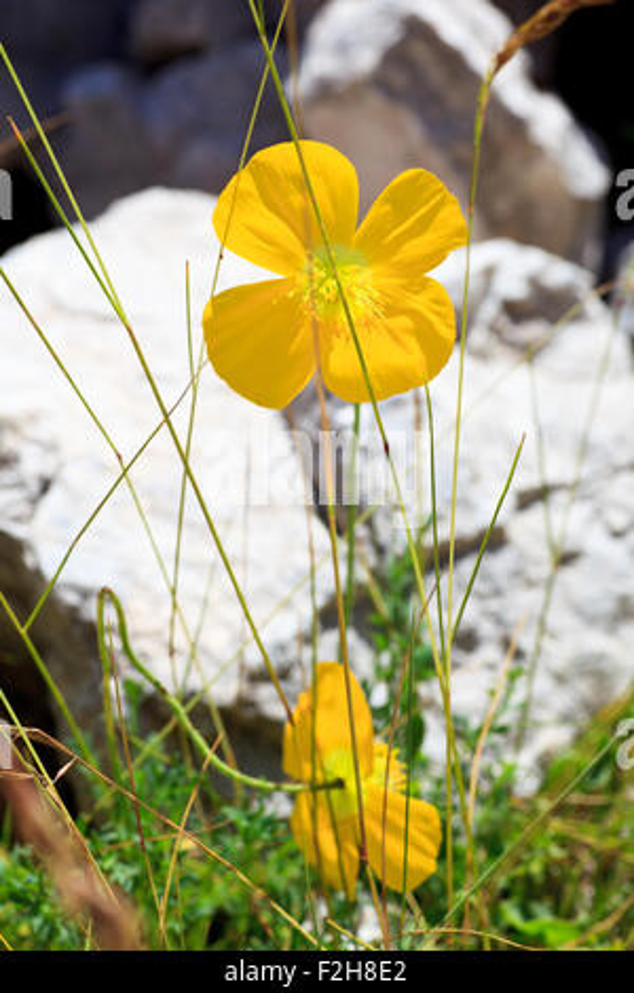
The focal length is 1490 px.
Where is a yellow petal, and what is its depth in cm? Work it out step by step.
Pixel: (286, 205)
Endpoints: (220, 239), (356, 172)
Apparent size = sqrt((356 - 220)**2 + (239 - 172)**2) = 152 px
Actual size ~ 2.7 cm
Distance = focal length * actual size / apparent size = 1490 * 2.7 / 152 = 26.5 cm
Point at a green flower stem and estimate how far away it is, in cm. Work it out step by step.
Pixel: (182, 710)
Endpoints: (98, 620), (296, 793)
Apparent size = sqrt((296 - 98)**2 + (793 - 620)**2) = 263 px
Actual size ~ 4.8 cm
Distance = focal length * actual size / apparent size = 1490 * 4.8 / 263 = 27.2 cm
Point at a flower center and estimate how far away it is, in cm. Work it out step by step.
Pixel: (330, 288)
Endpoints: (320, 248), (358, 324)
Apparent size = sqrt((358 - 320)**2 + (324 - 248)**2) = 85 px
Actual size ~ 1.5 cm
Distance = focal length * actual size / apparent size = 1490 * 1.5 / 85 = 26.3 cm
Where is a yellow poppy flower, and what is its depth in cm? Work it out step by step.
Pixel: (309, 290)
Endpoints: (248, 398), (408, 170)
Apparent size = sqrt((408 - 248)**2 + (398 - 170)**2) = 279 px
Actual size ~ 4.9 cm
Distance = focal length * actual size / apparent size = 1490 * 4.9 / 279 = 26.2 cm
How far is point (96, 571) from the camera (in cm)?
39.4
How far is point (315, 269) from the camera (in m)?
0.270
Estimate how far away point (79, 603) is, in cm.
38.5
